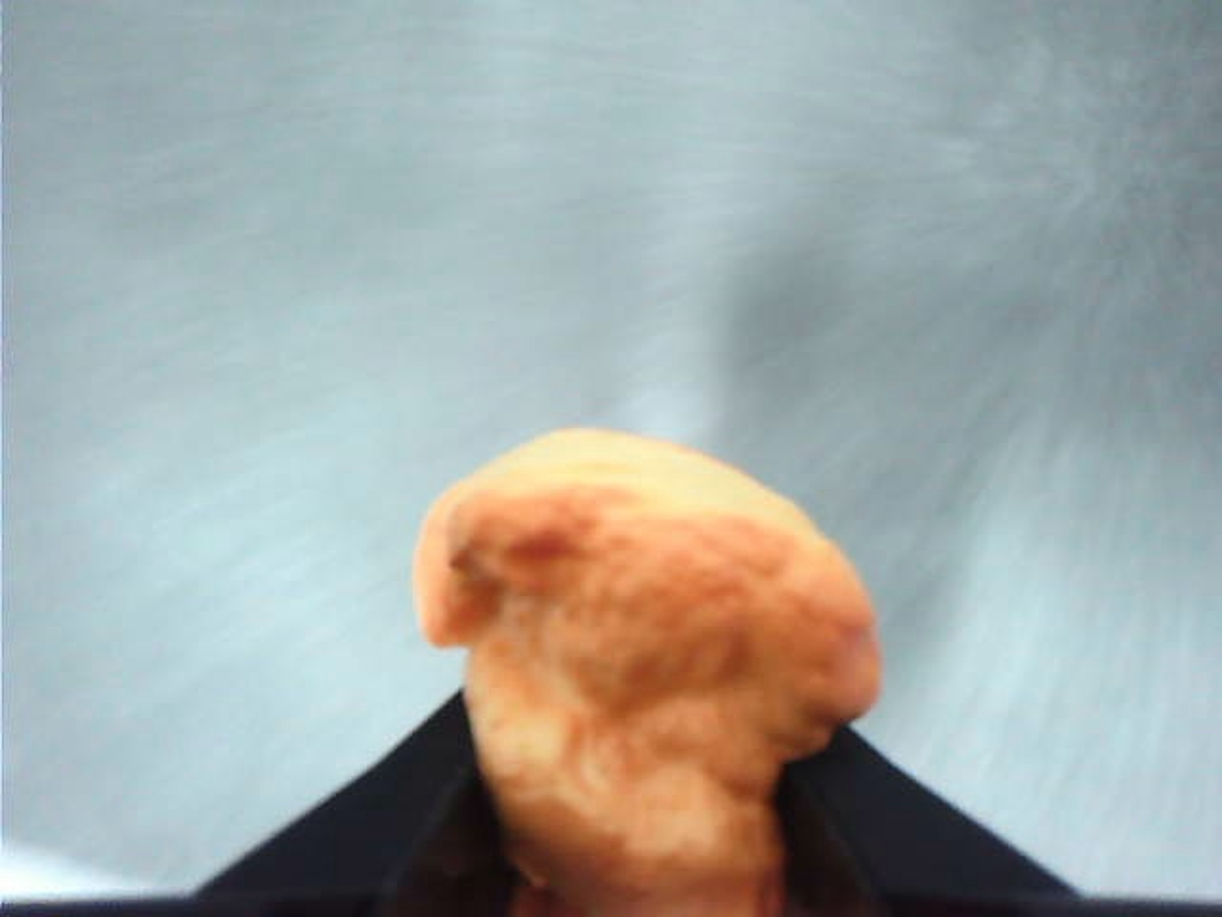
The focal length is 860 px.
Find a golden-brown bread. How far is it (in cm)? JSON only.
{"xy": [652, 669], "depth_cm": 7.9}
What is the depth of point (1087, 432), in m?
0.17
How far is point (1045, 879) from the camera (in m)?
0.07
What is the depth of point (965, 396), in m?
0.17
